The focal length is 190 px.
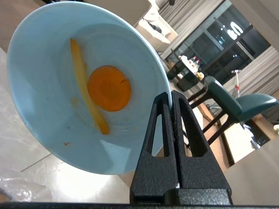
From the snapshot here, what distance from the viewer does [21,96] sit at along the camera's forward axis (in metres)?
0.160

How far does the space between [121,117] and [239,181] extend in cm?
55.7

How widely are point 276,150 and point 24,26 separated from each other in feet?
2.205

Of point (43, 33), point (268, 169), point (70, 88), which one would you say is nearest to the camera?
point (43, 33)

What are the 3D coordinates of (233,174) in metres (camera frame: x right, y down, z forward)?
(0.329, 0.242, 0.623)

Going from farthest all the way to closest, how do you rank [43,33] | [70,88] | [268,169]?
[268,169] > [70,88] > [43,33]

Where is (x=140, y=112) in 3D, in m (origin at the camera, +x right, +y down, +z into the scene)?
(0.001, 0.008, 0.187)

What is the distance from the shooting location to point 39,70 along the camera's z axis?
166 millimetres

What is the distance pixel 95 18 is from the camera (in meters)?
0.139

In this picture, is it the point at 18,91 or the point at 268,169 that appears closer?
the point at 18,91

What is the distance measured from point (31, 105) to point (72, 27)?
0.075 m

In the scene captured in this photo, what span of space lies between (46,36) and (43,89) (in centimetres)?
4.8

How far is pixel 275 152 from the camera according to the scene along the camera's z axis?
539 mm

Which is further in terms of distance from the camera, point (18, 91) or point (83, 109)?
point (83, 109)

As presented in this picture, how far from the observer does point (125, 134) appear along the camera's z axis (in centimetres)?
19.5

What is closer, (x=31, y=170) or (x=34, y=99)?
(x=34, y=99)

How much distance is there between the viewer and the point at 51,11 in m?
0.124

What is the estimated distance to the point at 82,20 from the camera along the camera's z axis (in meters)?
0.141

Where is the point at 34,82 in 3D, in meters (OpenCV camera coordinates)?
(-0.089, -0.019, 0.166)

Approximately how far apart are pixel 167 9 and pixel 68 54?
4561mm

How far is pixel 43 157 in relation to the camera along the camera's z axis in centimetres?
67.8

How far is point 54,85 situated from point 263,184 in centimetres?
57.3

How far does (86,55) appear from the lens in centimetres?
17.4
